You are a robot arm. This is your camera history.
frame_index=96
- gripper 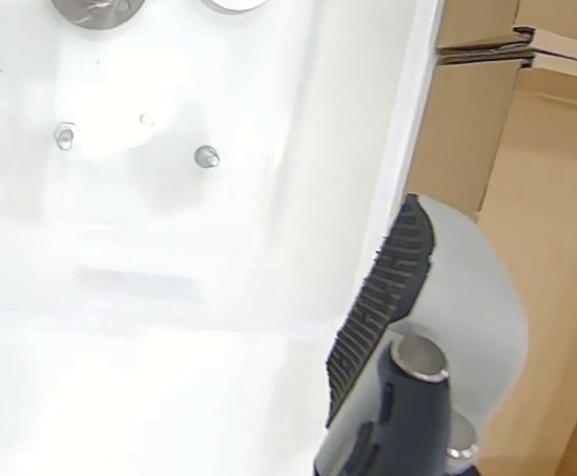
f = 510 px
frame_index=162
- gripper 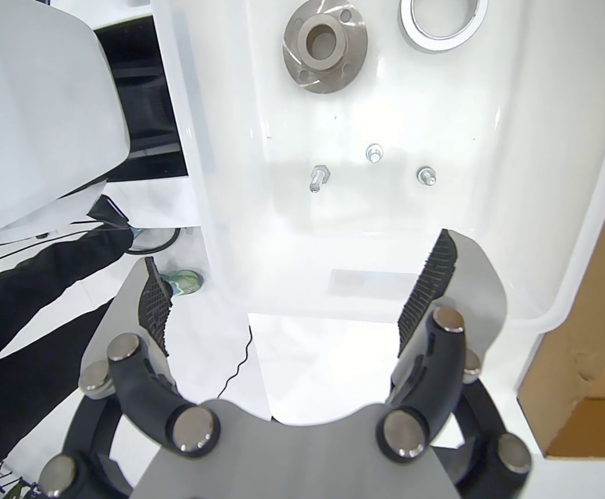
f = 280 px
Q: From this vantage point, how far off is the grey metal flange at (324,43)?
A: around 0.168 m
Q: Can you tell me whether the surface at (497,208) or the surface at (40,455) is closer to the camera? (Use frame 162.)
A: the surface at (497,208)
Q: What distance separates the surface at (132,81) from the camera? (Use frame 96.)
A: around 0.263 m
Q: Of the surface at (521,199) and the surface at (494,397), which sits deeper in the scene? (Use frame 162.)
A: the surface at (494,397)
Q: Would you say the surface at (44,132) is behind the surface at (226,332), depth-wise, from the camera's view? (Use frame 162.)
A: no
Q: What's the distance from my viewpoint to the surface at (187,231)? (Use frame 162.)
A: around 1.074 m
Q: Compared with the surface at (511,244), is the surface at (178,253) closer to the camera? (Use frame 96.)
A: yes
